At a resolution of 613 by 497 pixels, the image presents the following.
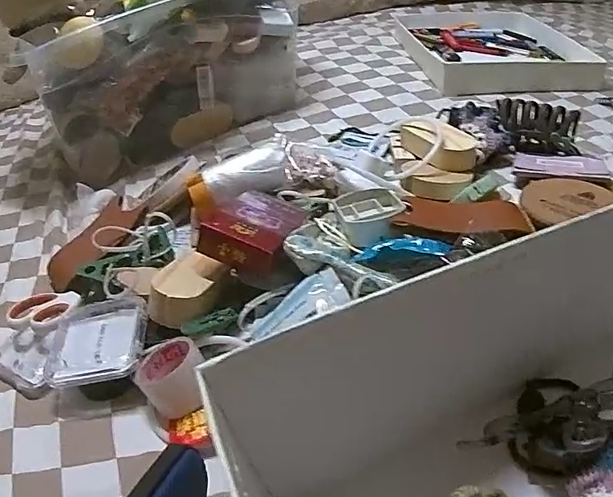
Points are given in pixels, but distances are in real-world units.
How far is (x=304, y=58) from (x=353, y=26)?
232 mm

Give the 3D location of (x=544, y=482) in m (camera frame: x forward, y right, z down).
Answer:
(0.210, 0.118, 0.119)

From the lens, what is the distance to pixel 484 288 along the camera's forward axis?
0.20 meters

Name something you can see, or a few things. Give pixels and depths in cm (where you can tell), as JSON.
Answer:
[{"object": "clear bin", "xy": [172, 78]}, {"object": "white box", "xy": [436, 310], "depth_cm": 19.7}]

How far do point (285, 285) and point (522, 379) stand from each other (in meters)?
0.16

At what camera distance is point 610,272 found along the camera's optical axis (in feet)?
0.74

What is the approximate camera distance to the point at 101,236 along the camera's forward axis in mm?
421

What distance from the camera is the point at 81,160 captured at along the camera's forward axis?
0.56 metres

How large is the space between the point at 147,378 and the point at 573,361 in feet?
0.85

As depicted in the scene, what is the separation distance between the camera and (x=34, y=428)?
284 millimetres

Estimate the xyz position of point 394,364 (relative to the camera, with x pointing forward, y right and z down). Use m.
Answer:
(0.204, 0.037, 0.049)

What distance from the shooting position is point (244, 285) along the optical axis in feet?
1.17

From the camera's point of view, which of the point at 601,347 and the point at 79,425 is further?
the point at 79,425

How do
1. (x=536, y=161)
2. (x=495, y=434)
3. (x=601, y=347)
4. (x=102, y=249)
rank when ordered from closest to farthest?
1. (x=495, y=434)
2. (x=601, y=347)
3. (x=102, y=249)
4. (x=536, y=161)

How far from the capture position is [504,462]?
223mm

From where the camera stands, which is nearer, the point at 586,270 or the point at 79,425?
the point at 586,270

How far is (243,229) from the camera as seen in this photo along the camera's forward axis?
0.34 m

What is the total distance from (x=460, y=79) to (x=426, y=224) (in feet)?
1.22
